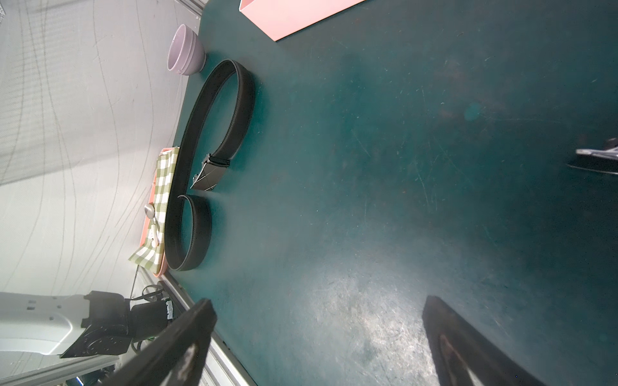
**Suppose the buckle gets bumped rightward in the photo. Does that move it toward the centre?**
Yes

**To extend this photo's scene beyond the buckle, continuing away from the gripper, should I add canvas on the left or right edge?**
Left

